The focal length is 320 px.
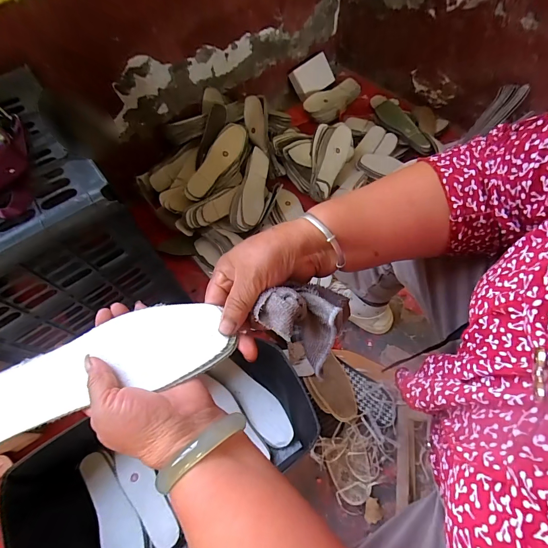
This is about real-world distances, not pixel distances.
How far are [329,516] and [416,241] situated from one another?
612 millimetres

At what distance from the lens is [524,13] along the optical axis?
78.6cm

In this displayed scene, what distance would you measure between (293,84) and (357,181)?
545 millimetres

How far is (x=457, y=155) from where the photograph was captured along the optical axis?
30.0cm

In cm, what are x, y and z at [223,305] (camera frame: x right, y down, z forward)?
(-4.5, 2.9, 28.7)

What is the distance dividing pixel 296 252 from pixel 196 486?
18.5 centimetres

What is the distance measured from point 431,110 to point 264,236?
1114 millimetres

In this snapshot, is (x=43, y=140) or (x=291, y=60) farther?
(x=291, y=60)

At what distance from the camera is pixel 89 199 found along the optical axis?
0.39 meters

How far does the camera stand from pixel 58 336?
0.53 m

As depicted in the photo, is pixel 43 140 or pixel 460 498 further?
pixel 43 140

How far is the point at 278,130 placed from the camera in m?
0.98

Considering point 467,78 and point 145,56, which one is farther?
point 467,78

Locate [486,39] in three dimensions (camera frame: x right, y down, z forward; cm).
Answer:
(58.6, -64.6, 88.6)

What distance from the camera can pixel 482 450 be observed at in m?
0.20

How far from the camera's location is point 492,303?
0.25m

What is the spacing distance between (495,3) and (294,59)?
23.87 inches

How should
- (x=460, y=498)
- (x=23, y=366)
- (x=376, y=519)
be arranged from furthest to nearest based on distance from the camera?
1. (x=376, y=519)
2. (x=23, y=366)
3. (x=460, y=498)

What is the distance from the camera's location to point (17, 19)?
1.889 feet

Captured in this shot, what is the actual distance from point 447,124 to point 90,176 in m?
1.12

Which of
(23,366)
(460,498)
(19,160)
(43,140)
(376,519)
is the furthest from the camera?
(376,519)

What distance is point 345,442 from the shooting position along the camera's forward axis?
2.168 feet

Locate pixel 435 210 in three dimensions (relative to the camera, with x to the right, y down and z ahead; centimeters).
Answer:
(14.6, -5.7, 29.1)
